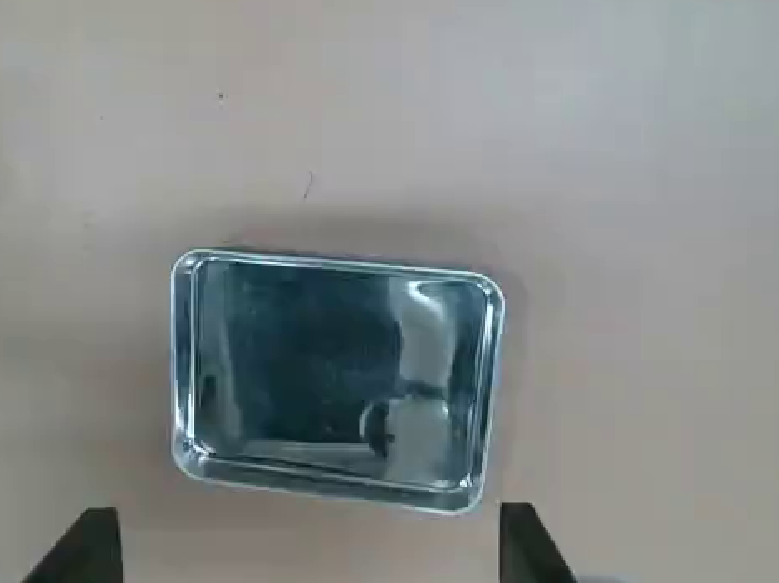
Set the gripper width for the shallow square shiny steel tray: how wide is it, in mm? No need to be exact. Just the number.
273

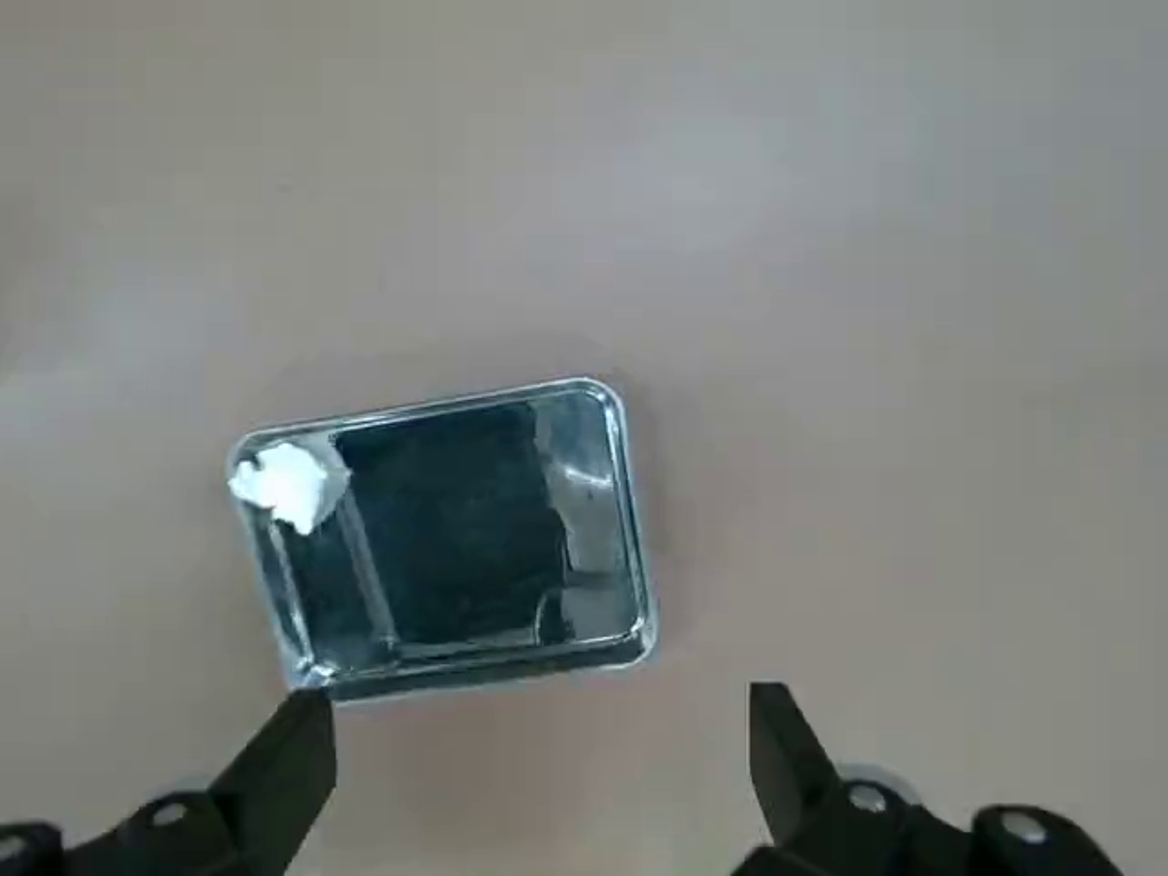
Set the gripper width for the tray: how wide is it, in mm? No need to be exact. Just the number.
264

